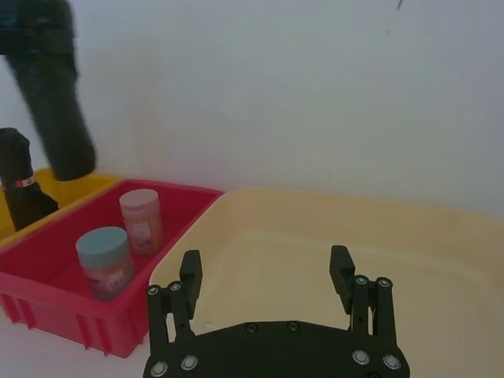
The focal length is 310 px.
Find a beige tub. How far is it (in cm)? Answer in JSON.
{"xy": [264, 240], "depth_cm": 45.7}
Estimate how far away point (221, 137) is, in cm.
45.8
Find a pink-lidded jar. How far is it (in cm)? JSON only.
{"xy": [140, 209], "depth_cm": 39.5}
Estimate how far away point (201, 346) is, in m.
0.106
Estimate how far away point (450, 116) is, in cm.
35.5
